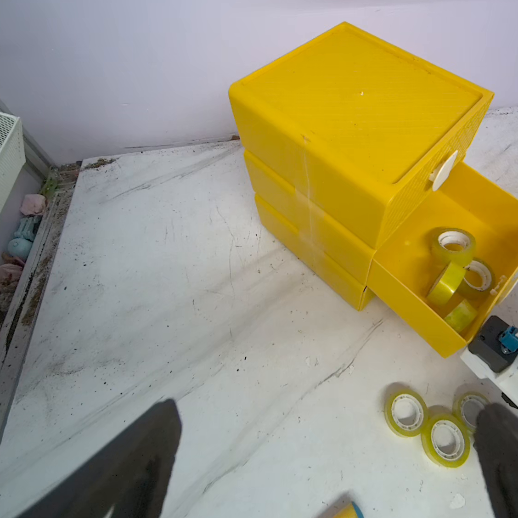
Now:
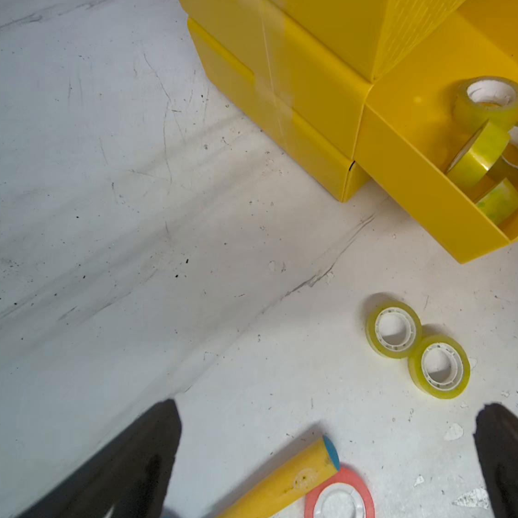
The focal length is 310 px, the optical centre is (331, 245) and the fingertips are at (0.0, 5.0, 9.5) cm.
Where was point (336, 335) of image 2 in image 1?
[358, 417]
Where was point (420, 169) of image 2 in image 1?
[408, 297]
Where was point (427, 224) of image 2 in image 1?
[418, 330]
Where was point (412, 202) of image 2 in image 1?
[405, 315]
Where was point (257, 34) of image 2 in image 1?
[305, 215]
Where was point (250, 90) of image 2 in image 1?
[295, 237]
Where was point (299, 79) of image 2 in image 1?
[331, 240]
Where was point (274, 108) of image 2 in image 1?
[312, 249]
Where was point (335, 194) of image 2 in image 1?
[353, 305]
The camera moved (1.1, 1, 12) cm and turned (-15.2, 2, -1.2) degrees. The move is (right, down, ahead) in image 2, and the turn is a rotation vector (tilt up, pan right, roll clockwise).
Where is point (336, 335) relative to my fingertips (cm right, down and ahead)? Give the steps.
In image 1: (358, 417)
Lens distortion: small, but non-square pixels can throw off triangulation
Depth by eye ~ 28.1 cm
Right of the camera ~ 0.4 cm
Down from the camera ~ 7.7 cm
Offset = (right, down, depth) - fingertips = (0.4, 7.7, 28.1) - (0.0, 5.0, 9.5) = (0.4, 2.7, 18.6) cm
Between the fingers? no
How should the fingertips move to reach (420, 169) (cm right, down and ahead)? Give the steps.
In image 1: (408, 297)
Lens distortion: small, but non-square pixels can throw off triangulation
Depth by eye ~ 18.9 cm
Right of the camera ~ 5.5 cm
Down from the camera ~ -4.3 cm
Offset = (right, down, depth) - fingertips = (5.5, -4.3, 18.9) - (0.0, 5.0, 9.5) = (5.5, -9.3, 9.4) cm
Between the fingers? no
